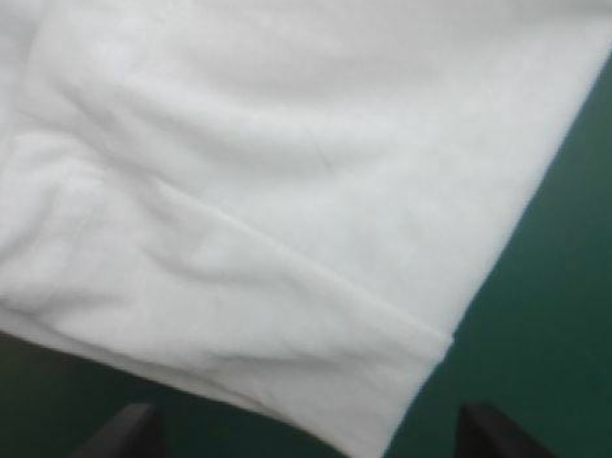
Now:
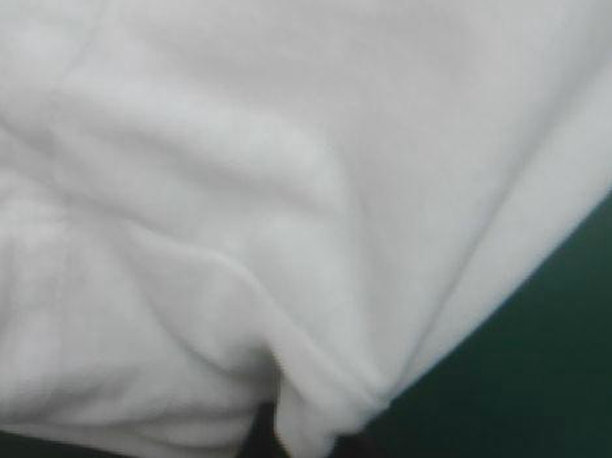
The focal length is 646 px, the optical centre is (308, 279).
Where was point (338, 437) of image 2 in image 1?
on the gripper
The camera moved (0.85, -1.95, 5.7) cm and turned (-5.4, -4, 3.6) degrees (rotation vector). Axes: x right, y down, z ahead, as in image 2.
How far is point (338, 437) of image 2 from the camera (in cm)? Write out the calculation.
Same point in image 1: it moves with the camera, so can't triangulate
Depth ~ 10.1 cm
